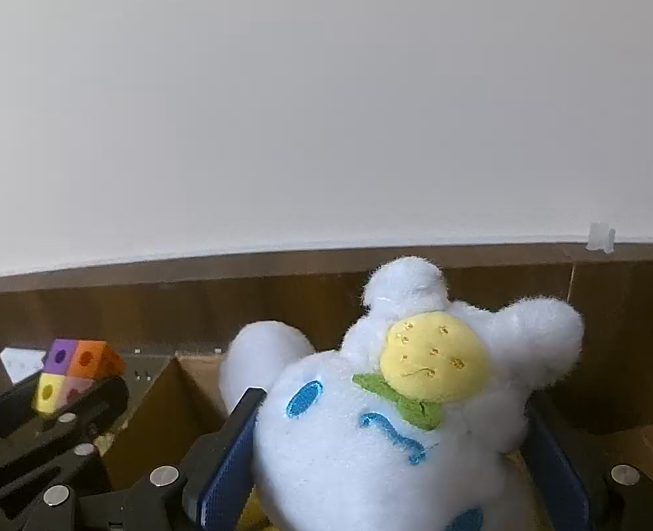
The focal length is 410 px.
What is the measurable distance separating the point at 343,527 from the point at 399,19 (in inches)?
11.77

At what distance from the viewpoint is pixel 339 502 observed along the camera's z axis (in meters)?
0.076

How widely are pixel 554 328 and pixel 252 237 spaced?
0.887 feet

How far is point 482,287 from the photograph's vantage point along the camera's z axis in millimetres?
282

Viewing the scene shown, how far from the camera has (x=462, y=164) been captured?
0.293 meters

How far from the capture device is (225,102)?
289mm

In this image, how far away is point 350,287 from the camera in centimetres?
29.1

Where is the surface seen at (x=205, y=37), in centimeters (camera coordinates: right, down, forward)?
(-9.9, -17.3, 27.0)

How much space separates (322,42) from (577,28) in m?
0.199

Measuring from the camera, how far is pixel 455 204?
0.305 meters

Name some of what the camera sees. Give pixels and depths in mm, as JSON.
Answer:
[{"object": "white plush toy", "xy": [401, 441], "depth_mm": 80}]

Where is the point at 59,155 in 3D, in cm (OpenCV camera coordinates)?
(-25.4, -10.4, 31.3)

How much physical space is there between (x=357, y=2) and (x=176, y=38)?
0.141 meters

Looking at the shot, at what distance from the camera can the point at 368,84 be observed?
0.907 feet

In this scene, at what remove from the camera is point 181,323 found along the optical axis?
31.8 cm

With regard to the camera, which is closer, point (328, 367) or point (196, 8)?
point (328, 367)

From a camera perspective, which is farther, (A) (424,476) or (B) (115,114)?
(B) (115,114)
